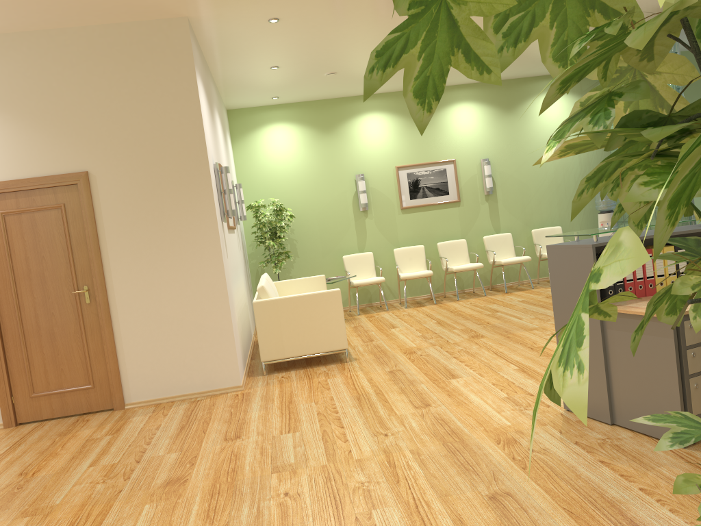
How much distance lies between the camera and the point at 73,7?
189 inches

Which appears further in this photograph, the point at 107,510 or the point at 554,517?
the point at 107,510

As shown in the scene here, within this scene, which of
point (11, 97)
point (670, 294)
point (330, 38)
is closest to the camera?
point (670, 294)

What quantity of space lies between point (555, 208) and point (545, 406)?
6655mm

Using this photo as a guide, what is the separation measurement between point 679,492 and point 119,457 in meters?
4.30

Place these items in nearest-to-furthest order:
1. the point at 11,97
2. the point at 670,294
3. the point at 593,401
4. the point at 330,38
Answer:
the point at 670,294
the point at 593,401
the point at 11,97
the point at 330,38

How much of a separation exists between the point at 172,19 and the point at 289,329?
302 cm

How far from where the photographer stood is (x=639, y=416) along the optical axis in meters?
3.39

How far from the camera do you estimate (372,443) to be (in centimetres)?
379

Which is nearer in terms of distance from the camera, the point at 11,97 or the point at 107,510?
the point at 107,510

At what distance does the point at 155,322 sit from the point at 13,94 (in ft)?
7.49

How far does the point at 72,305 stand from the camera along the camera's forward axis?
5325 mm

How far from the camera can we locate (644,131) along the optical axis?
1.17 feet

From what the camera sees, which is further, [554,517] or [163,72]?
[163,72]

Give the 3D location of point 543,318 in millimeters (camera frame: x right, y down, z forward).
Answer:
(2224, 636, 7007)

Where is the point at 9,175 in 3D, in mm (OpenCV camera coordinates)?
(-2923, -748, 5200)

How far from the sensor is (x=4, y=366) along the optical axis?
5.26 m

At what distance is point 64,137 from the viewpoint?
5.24 m

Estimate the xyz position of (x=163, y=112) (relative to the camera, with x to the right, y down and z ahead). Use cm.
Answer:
(-164, -132, 533)

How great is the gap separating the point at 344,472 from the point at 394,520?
661 millimetres

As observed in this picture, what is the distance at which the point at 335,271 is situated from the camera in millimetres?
9699

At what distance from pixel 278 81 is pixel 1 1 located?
390cm

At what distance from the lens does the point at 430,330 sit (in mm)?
7161
